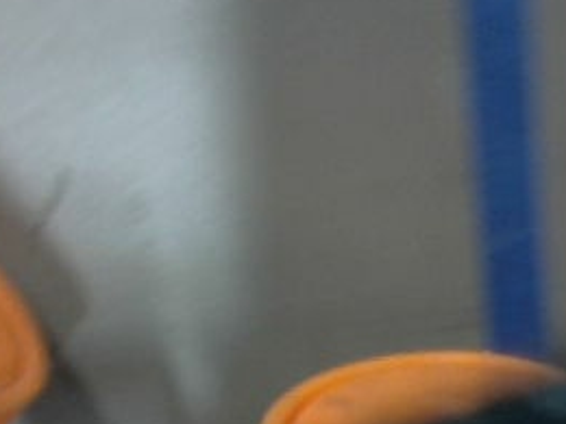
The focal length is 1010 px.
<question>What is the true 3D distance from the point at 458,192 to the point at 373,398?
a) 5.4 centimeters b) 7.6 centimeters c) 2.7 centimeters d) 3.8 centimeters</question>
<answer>d</answer>
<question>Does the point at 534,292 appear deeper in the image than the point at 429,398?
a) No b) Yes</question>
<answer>b</answer>
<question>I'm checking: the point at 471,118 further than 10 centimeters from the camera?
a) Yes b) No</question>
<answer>a</answer>
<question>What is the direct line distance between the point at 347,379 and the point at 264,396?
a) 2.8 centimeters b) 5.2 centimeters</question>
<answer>a</answer>
